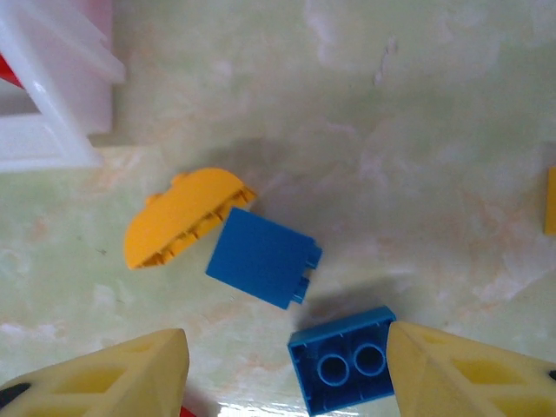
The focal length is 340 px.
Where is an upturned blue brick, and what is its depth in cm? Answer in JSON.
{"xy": [343, 360], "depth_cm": 14.2}
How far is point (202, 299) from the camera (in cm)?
17.6
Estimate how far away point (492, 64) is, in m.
0.167
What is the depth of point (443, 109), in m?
0.168
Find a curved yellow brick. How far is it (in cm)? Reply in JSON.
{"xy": [178, 218], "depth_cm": 14.8}
